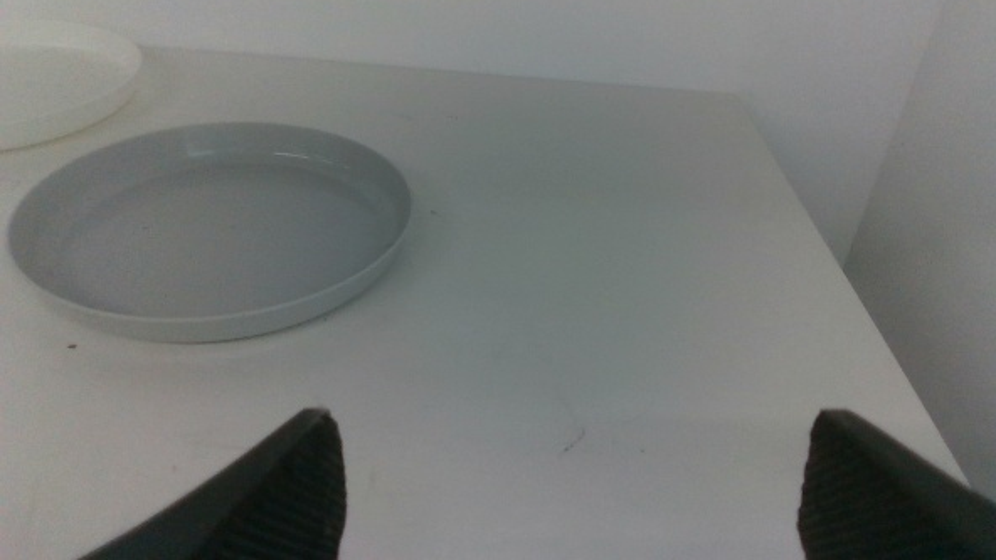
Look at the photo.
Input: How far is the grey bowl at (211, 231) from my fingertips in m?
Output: Measured from the fingertips, the grey bowl is 0.334 metres away.
